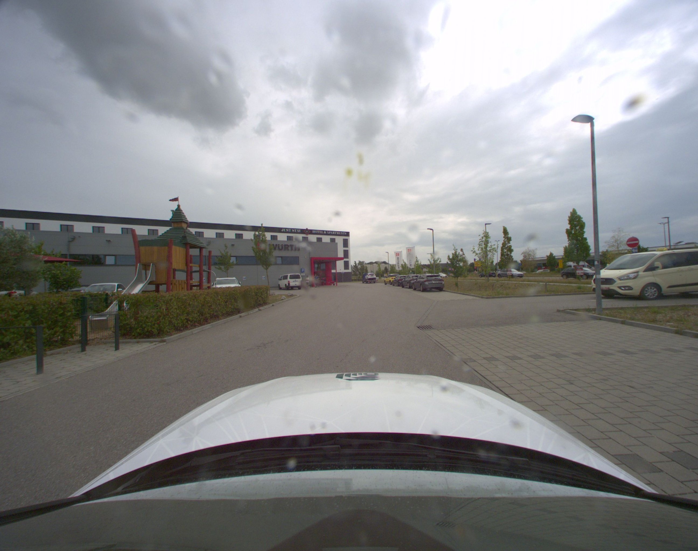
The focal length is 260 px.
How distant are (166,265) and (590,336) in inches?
558

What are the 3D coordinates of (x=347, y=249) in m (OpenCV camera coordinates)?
(-1.77, -7.13, 76.37)

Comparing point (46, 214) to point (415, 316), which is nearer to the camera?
point (415, 316)

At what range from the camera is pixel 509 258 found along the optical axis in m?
35.1

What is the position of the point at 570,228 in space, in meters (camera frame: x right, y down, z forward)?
(20.27, -4.22, 24.41)

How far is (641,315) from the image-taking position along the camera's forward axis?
7.48 metres

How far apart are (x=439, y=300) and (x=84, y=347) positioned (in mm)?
13958

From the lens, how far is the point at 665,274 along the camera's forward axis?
10.4m

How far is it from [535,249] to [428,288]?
2013 inches

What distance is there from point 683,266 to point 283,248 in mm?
35445

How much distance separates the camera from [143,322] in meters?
6.81

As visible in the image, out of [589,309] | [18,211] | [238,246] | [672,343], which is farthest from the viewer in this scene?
[18,211]

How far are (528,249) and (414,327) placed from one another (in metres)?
63.4

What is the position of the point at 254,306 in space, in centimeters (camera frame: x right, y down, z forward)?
(-488, 158, 1283)

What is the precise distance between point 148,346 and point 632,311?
43.8 ft

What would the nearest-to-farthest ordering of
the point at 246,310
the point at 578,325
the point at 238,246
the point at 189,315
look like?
the point at 578,325 < the point at 189,315 < the point at 246,310 < the point at 238,246

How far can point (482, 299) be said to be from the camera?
1351 cm

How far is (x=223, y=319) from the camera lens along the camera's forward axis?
9.28m

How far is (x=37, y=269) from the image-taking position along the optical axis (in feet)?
18.8

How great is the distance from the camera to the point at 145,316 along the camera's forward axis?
22.0ft

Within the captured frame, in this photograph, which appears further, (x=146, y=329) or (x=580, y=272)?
(x=580, y=272)

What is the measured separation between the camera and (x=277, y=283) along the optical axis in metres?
36.4
